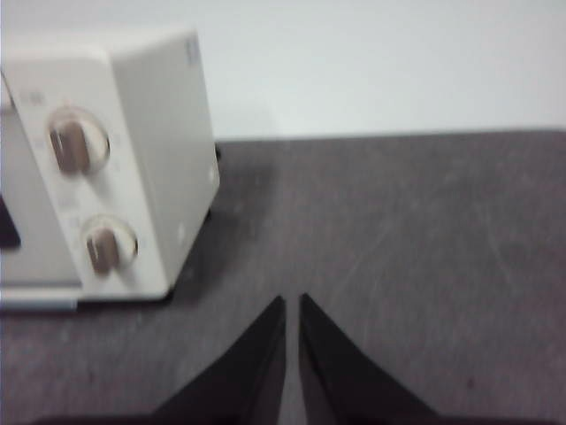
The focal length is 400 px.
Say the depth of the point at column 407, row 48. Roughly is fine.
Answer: 64 centimeters
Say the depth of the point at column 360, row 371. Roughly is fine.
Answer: 8 centimeters
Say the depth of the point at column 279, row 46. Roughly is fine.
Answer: 64 centimeters
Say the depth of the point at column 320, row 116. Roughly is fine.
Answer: 70 centimeters
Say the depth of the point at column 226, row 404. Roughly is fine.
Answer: 7 centimeters
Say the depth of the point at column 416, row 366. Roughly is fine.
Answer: 27 centimeters
